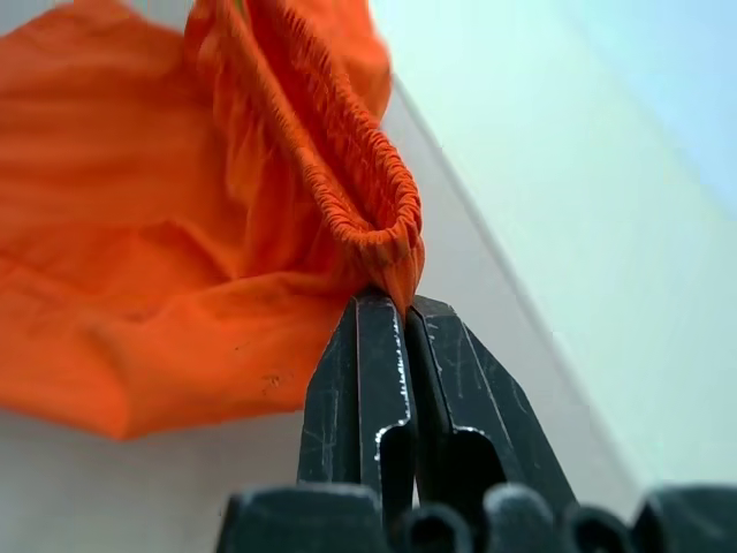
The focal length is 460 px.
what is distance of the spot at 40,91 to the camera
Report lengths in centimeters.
about 22.7 cm
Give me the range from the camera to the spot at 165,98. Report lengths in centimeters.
about 23.3 cm
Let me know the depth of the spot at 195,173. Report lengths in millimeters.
about 211 mm
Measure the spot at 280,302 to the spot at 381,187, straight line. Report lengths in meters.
about 0.041 m
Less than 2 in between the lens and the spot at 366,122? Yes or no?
no
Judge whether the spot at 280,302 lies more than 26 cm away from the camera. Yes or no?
no
